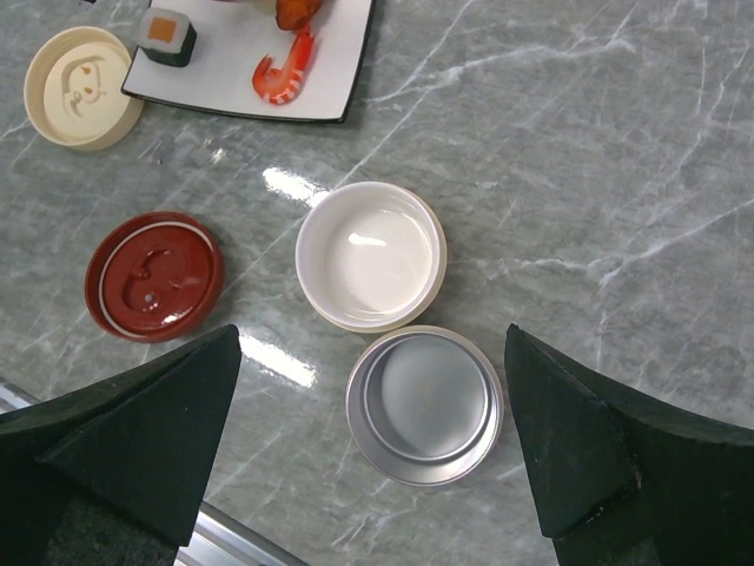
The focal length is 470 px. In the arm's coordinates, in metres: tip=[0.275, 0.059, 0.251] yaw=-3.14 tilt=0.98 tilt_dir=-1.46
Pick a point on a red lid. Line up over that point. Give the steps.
Red lid: at (153, 283)
Spot straight below the gripper: (422, 330)
Gap right in the picture ≈ -0.239 m
Gap up in the picture ≈ 0.039 m
Picture right, in the arm's axes = (cos(yaw), sin(yaw)) = (cos(-3.14), sin(-3.14)) = (-1.000, -0.002)
Picture up, in the arm's axes = (-sin(yaw), cos(yaw)) = (0.002, -1.000)
Move = gap right × picture right + gap up × picture up = -0.239 × (-1.000, -0.002) + 0.039 × (0.002, -1.000) = (0.239, -0.039) m
Target = tip + move = (0.275, 0.059) + (0.239, -0.039) = (0.514, 0.020) m
Distance to move = √(0.239² + (-0.039)²) = 0.242 m
Lined up before moving (within 0.02 m)? 0.242 ≥ 0.02, so no
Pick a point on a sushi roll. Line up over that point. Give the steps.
Sushi roll: at (166, 40)
Spot straight below the gripper: (422, 330)
Gap right in the picture ≈ -0.226 m
Gap up in the picture ≈ 0.253 m
Picture right, in the arm's axes = (cos(yaw), sin(yaw)) = (cos(-3.14), sin(-3.14)) = (-1.000, -0.002)
Picture up, in the arm's axes = (-sin(yaw), cos(yaw)) = (0.002, -1.000)
Move = gap right × picture right + gap up × picture up = -0.226 × (-1.000, -0.002) + 0.253 × (0.002, -1.000) = (0.227, -0.253) m
Target = tip + move = (0.275, 0.059) + (0.227, -0.253) = (0.502, -0.194) m
Distance to move = √(0.227² + (-0.253)²) = 0.340 m
Lined up before moving (within 0.02 m)? 0.340 ≥ 0.02, so no
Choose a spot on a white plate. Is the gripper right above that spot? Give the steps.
White plate: at (237, 32)
Spot straight below the gripper: (422, 330)
Gap right in the picture ≈ -0.172 m
Gap up in the picture ≈ 0.270 m
Picture right, in the arm's axes = (cos(yaw), sin(yaw)) = (cos(-3.14), sin(-3.14)) = (-1.000, -0.002)
Picture up, in the arm's axes = (-sin(yaw), cos(yaw)) = (0.002, -1.000)
Move = gap right × picture right + gap up × picture up = -0.172 × (-1.000, -0.002) + 0.270 × (0.002, -1.000) = (0.173, -0.270) m
Target = tip + move = (0.275, 0.059) + (0.173, -0.270) = (0.448, -0.211) m
Distance to move = √(0.173² + (-0.270)²) = 0.321 m
Lined up (within 0.02 m)? 0.321 ≥ 0.02, so no
